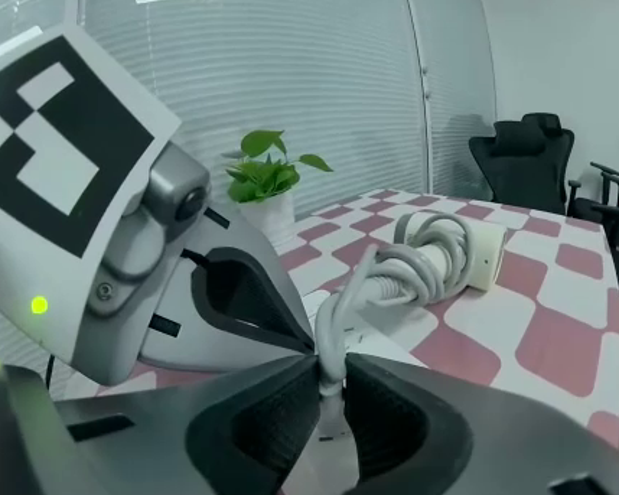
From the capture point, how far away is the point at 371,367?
0.274ft

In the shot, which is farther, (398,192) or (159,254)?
(398,192)

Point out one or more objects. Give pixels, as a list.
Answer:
- coiled hair dryer cord [419, 260]

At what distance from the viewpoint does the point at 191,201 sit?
8.1cm

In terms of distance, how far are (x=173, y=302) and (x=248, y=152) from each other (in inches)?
14.56

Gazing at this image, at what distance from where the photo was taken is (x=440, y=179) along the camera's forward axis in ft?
3.009

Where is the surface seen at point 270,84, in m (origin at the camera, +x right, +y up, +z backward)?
(-0.107, 0.404, -0.470)

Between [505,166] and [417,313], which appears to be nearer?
[417,313]

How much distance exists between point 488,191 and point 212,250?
1.917m

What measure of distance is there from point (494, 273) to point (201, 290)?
249 mm

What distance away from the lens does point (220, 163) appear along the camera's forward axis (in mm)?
484

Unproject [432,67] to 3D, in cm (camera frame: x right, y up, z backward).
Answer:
(51.2, 80.3, -69.4)

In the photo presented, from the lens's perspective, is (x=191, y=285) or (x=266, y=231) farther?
(x=266, y=231)

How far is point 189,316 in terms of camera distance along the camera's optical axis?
0.090 m

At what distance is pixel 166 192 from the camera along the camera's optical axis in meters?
0.071

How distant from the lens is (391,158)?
2.387 feet

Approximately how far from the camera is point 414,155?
785mm

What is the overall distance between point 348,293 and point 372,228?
32.0 centimetres
